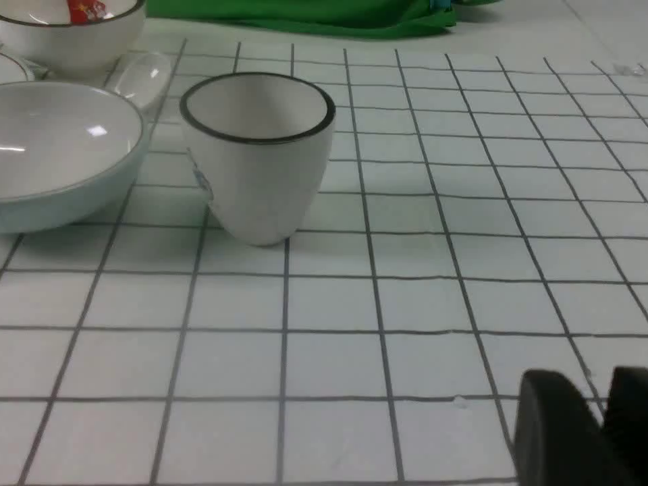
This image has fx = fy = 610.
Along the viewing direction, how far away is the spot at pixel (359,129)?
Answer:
45.5 centimeters
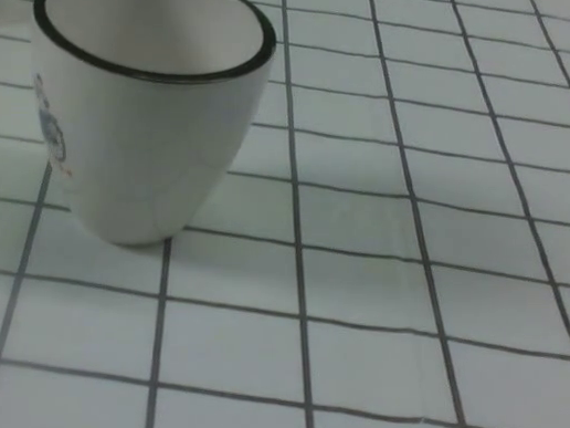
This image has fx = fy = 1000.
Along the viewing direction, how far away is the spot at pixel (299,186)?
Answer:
39.8 centimeters
